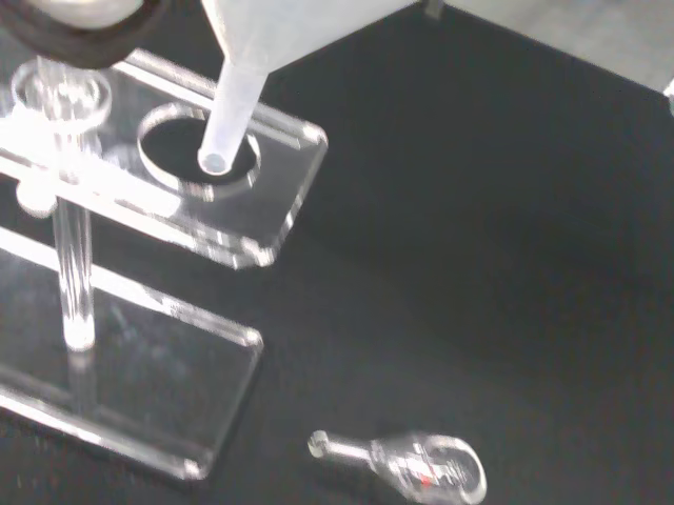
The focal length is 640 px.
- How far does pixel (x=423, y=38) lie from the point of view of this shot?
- 70.8 cm or so.
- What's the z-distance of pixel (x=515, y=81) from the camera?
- Around 70.4 cm.
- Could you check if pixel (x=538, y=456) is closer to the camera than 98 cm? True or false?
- true
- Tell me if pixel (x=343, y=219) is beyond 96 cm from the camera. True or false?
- false
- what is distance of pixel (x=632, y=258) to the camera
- 57.3 cm or so.
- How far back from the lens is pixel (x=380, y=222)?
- Around 51.7 cm.
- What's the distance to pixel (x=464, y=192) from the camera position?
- Around 56.8 cm.
